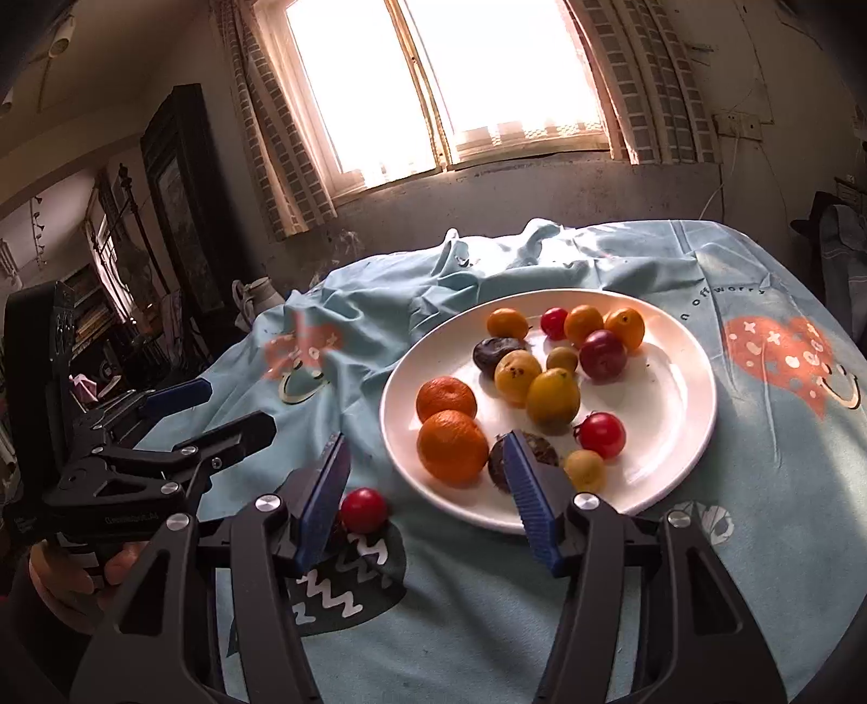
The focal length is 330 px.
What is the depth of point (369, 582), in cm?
16.8
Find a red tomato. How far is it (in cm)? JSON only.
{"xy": [362, 509], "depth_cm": 19.0}
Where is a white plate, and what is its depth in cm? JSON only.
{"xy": [664, 397], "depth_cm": 20.0}
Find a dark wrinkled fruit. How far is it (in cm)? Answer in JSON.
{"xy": [489, 350], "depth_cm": 28.1}
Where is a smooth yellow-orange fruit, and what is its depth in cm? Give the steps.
Location: (450, 445)
Endpoints: (428, 418), (475, 477)
Span in pixels = √((475 − 428)² + (477 − 418)²) = 75 px
Real span ≈ 4.6 cm
Distance = focal length × real span / span in pixels = 330 × 4.6 / 75 = 20.2 cm
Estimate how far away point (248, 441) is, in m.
0.135
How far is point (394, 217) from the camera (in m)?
1.147
